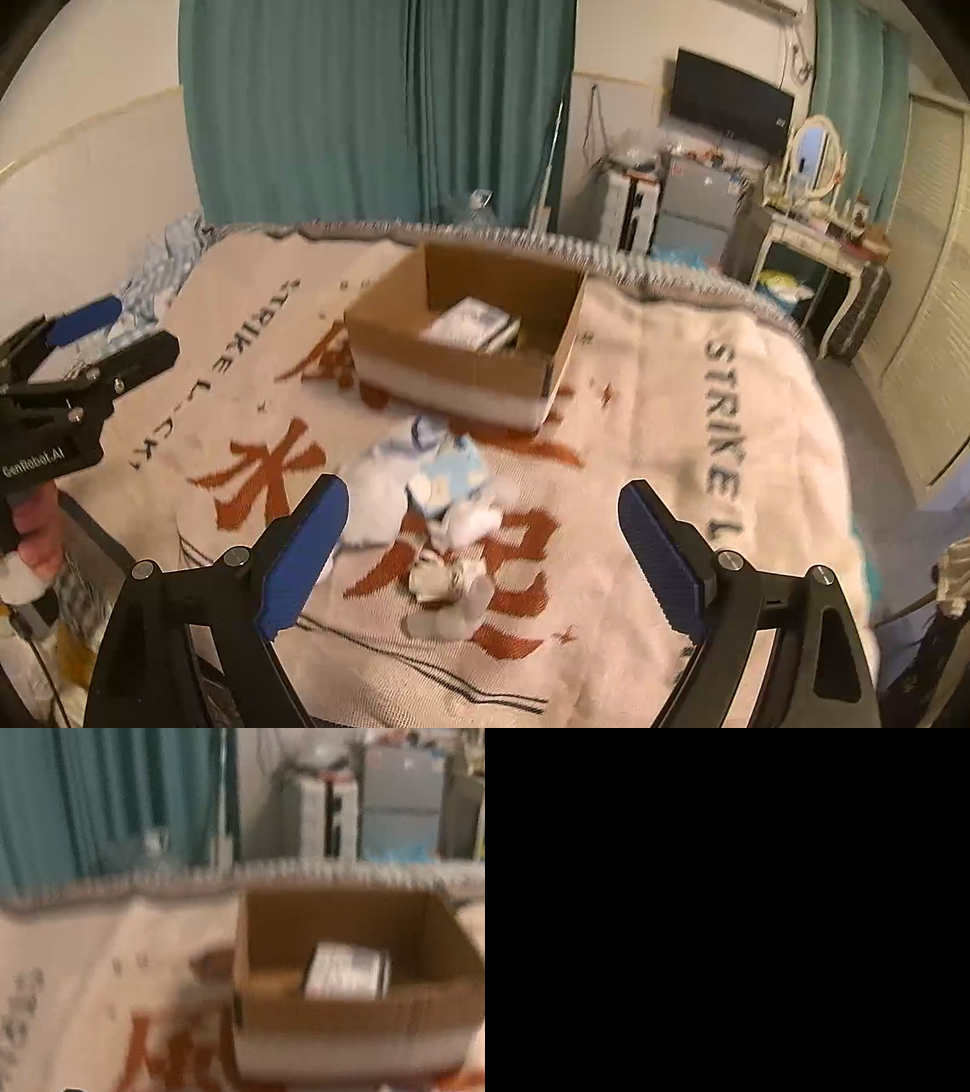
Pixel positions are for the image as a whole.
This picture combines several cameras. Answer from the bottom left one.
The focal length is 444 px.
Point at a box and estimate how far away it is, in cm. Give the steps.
Location: (357, 981)
Opposite edges: (308, 970), (389, 972)
Apparent size = sqrt((389 - 308)^2 + (972 - 970)^2) = 81 px
Physical size: about 8.3 cm
Depth = focal length * physical size / apparent size = 444 * 8.3 / 81 = 45.5 cm
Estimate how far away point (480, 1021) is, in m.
0.343
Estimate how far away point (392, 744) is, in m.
1.724
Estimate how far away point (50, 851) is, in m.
1.860
